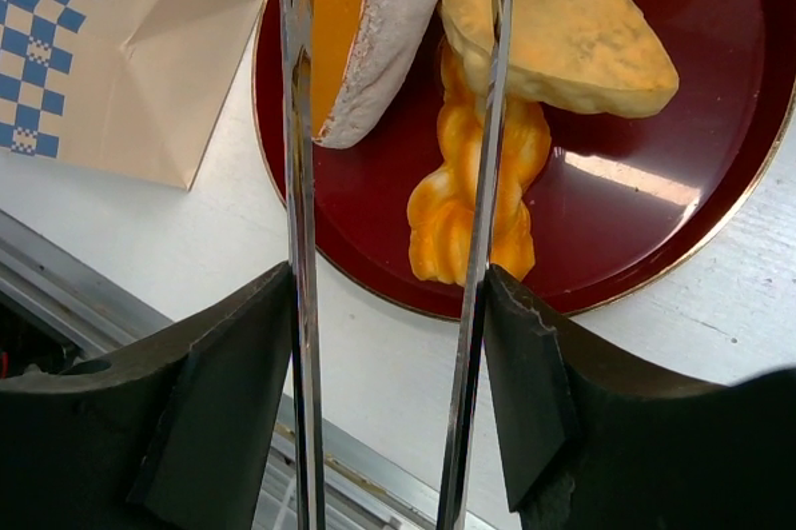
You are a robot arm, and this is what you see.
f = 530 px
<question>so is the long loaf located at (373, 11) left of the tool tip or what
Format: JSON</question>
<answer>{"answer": true}</answer>
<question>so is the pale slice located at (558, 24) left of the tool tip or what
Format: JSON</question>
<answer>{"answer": false}</answer>
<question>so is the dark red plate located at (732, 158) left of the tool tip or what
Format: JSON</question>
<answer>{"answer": false}</answer>
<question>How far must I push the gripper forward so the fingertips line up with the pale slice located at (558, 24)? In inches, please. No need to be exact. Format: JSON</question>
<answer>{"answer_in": 5}</answer>
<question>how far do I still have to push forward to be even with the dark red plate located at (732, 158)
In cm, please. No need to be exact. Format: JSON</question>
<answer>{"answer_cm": 11}</answer>
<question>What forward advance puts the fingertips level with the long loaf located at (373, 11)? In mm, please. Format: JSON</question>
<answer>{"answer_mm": 126}</answer>
